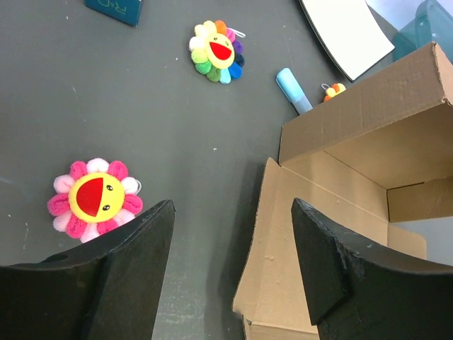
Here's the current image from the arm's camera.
From the camera's view, which way should the blue tube located at column 291, row 89 not be slid if it is meant to get closer to the pink flower plush located at column 94, row 199 sideways: left or right?
=> right
Always grabbing the rightmost remaining item in view, which of the blue tube located at column 291, row 89 or the pink flower plush located at column 94, row 199 gets picked second?
=> the pink flower plush
With y measured downward from the top of the image, whose center has the higher y number, the blue tube located at column 291, row 89 or the pink flower plush located at column 94, row 199?
=> the pink flower plush
